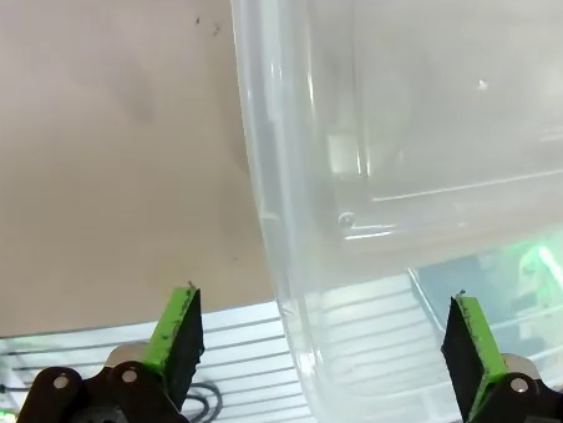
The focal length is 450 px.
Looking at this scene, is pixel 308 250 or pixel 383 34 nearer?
pixel 383 34

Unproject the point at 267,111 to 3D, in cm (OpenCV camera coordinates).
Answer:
(-0.6, -4.3, 19.4)

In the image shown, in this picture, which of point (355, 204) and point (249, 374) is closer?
point (355, 204)

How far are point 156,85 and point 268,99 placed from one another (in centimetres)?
4.9

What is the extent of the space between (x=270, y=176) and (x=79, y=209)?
9.7cm

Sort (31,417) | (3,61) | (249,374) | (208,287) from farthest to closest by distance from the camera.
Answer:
(249,374) > (208,287) > (3,61) > (31,417)

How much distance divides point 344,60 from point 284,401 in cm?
49.2

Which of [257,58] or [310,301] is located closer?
[257,58]

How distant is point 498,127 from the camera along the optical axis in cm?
21.0

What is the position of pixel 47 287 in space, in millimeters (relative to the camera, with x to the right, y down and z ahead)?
(-135, 45, 236)

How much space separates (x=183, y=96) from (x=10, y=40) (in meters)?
0.083

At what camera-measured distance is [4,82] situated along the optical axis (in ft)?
0.558

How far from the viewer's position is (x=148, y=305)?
25.0cm

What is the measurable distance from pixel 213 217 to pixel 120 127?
64 mm

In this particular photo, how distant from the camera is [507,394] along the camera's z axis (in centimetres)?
9.1

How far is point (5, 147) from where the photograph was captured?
187 mm

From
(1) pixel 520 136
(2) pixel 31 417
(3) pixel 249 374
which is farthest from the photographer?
(3) pixel 249 374

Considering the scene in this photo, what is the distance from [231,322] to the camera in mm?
469

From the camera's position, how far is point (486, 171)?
225 mm

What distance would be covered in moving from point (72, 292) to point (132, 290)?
0.121 feet

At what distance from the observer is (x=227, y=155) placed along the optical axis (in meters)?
0.204

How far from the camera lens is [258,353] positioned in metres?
0.502

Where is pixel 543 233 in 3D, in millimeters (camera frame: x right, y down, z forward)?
(168, 16, 257)
